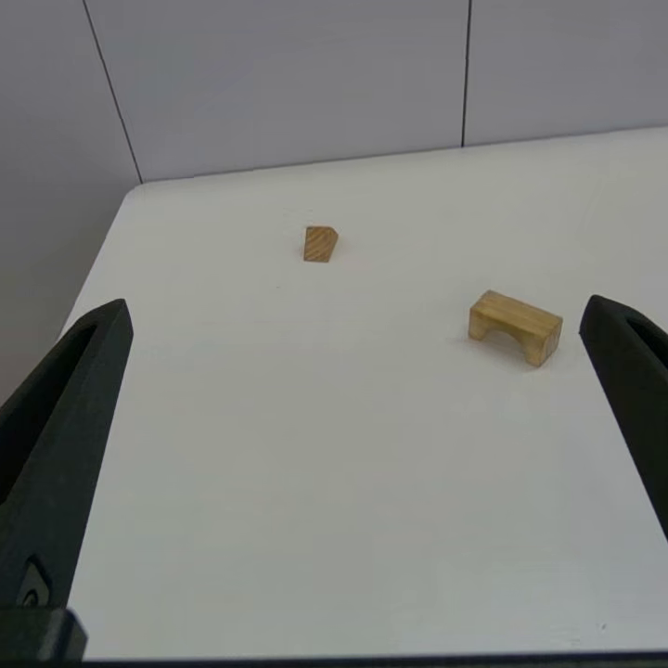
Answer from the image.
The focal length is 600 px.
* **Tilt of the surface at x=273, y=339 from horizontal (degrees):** 0
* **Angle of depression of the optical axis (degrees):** 41
